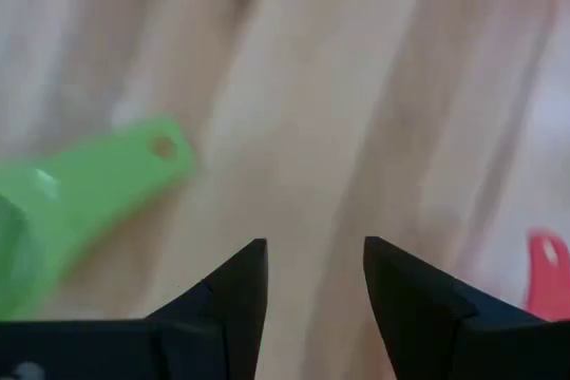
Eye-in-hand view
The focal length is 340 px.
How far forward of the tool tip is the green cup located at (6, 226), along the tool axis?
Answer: About 47 mm, forward only.
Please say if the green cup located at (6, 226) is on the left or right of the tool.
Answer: Looks like left.
